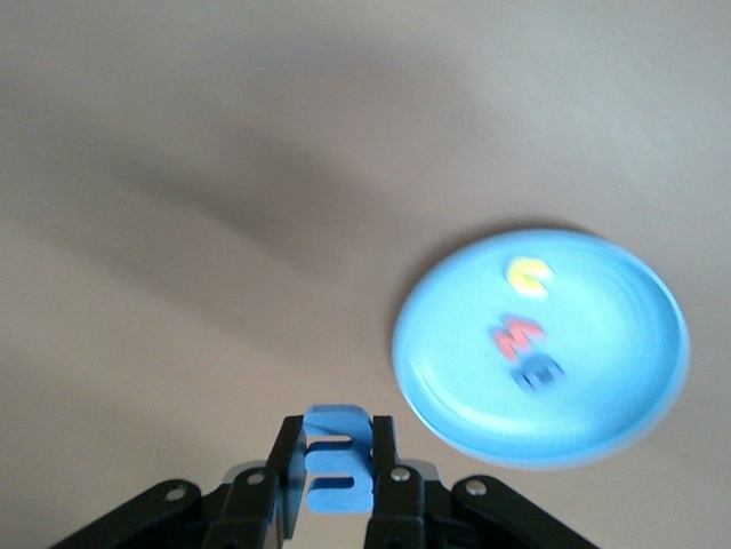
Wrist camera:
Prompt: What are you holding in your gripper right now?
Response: A blue letter S

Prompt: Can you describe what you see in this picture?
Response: A black gripper holds a blue letter S over a pale surface, near a blue plate with yellow, red and dark blue letters on it.

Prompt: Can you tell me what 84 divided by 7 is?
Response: 12

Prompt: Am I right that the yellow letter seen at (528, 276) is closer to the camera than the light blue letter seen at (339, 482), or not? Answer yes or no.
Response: no

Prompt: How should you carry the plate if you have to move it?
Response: Keep it level so nothing slides off

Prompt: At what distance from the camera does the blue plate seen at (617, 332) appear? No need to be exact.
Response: 0.32m or so.

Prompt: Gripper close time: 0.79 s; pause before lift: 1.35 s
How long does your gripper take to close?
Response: My gripper takes 0.79 s to close.

